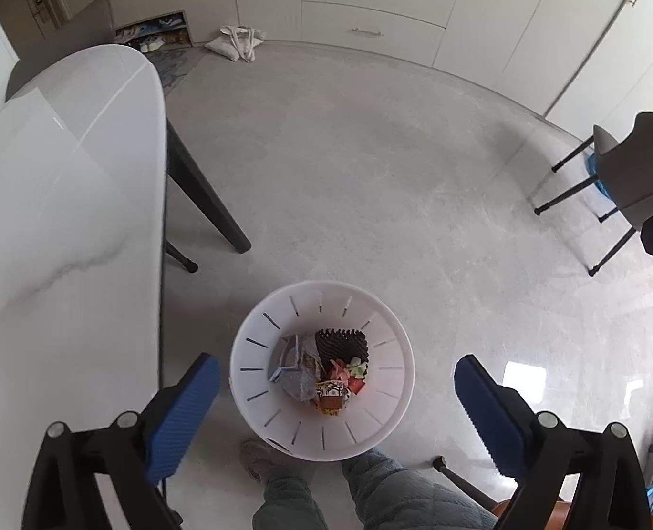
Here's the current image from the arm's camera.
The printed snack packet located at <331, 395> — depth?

Roughly 19.5 inches from the viewpoint.

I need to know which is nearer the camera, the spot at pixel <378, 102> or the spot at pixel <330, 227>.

The spot at pixel <330, 227> is the nearer one.

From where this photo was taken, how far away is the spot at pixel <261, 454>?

The camera is 29.4 inches from the spot at pixel <261, 454>.

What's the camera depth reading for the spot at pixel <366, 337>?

19.8 inches.

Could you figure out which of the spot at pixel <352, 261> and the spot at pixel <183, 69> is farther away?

My answer is the spot at pixel <183, 69>.

